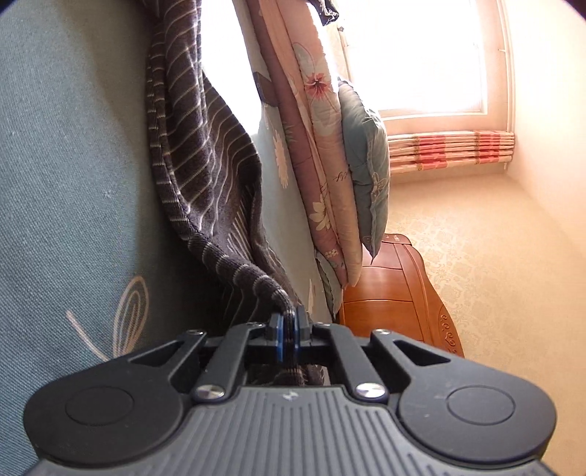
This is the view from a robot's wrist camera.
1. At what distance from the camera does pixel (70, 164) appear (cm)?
10.5
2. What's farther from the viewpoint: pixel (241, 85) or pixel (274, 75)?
pixel (274, 75)
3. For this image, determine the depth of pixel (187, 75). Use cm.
17.0
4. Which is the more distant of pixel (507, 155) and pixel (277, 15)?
pixel (507, 155)
